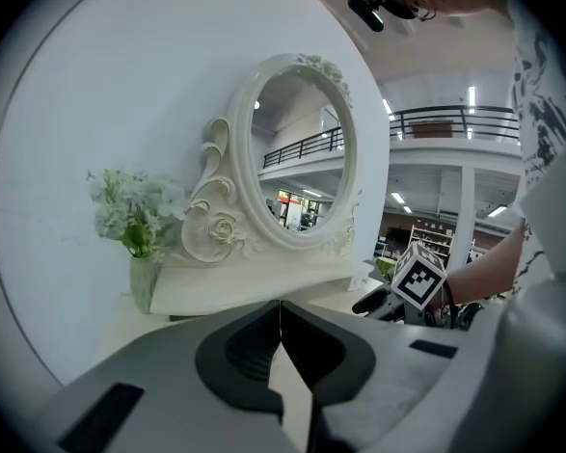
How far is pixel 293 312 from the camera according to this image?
85 millimetres

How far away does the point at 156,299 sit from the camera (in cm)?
16.5

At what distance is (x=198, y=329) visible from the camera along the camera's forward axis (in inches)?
2.39

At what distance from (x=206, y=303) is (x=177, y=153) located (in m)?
0.31

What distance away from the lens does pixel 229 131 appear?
262 millimetres

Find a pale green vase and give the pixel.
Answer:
(144,282)

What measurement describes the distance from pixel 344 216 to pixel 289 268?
0.31 metres

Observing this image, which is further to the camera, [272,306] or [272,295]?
[272,295]

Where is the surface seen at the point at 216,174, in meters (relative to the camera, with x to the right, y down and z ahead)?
(-0.136, -0.107, 0.276)

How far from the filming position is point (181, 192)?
18.5 cm

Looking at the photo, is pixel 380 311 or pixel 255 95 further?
pixel 255 95

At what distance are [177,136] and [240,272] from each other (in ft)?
1.13

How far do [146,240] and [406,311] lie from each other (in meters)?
0.41

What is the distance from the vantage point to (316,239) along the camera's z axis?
0.48 meters

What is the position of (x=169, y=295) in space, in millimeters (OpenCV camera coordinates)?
(-182, 110, 183)

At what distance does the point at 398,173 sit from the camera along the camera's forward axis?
9.143 ft

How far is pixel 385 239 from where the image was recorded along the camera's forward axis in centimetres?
551.6

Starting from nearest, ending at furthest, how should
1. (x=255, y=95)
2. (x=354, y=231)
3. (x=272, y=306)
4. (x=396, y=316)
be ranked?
(x=272, y=306) < (x=396, y=316) < (x=255, y=95) < (x=354, y=231)
